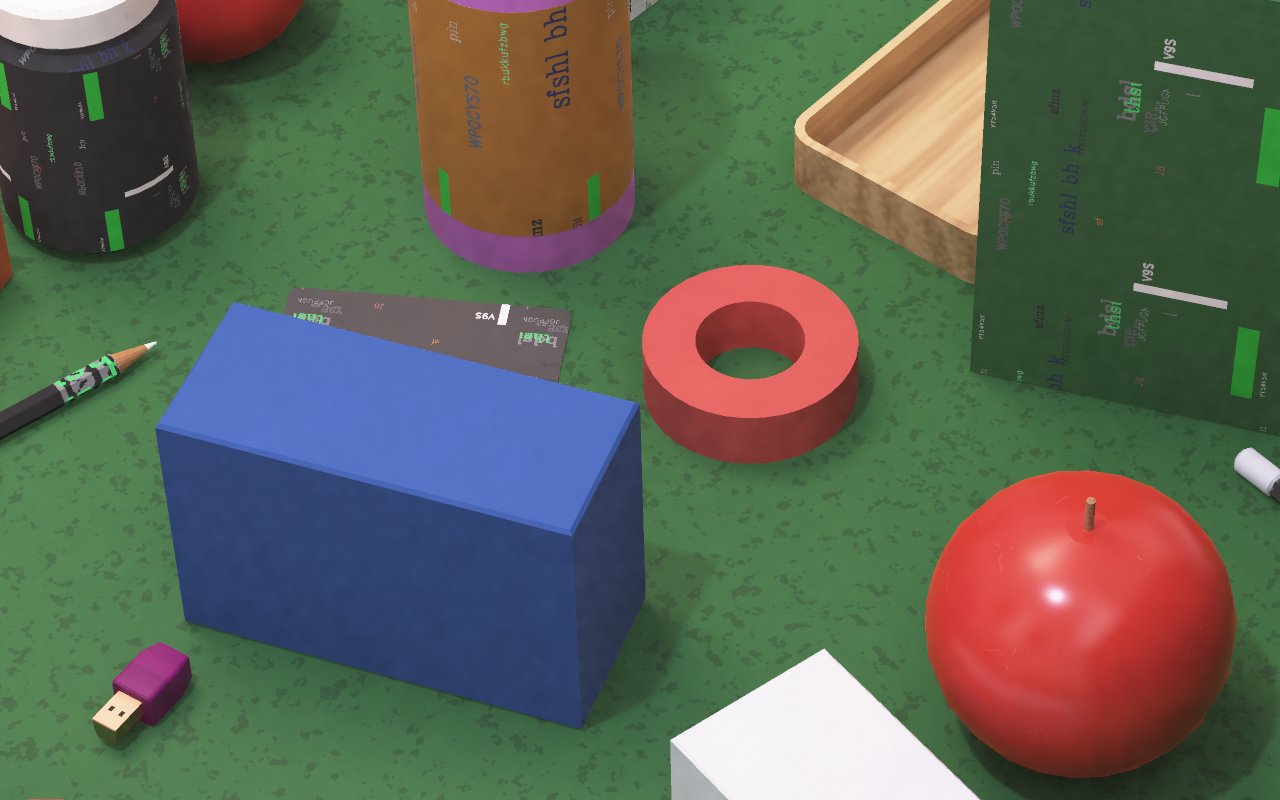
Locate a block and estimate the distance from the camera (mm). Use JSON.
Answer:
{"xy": [406, 512], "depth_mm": 1050}

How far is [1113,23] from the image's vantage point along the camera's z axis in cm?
107.1

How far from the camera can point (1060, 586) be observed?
40.40 inches

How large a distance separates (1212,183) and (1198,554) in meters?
0.116

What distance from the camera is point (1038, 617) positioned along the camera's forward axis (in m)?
1.026

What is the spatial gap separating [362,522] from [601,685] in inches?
3.40

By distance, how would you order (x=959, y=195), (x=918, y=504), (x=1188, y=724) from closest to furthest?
1. (x=1188, y=724)
2. (x=918, y=504)
3. (x=959, y=195)

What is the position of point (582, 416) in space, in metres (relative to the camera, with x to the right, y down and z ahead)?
(-0.015, 0.004, 1.061)

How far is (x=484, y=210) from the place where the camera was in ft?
3.933

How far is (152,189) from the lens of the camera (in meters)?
1.207

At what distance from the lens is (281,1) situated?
4.122 feet

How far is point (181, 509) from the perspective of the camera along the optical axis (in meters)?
1.083

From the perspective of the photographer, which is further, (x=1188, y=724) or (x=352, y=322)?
(x=352, y=322)

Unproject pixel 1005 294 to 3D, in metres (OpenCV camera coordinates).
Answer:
(0.105, -0.030, 1.154)

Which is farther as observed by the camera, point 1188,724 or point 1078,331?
point 1078,331

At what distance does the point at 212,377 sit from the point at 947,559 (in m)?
0.202

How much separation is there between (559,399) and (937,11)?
0.260 metres

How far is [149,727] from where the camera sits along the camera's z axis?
109.3cm
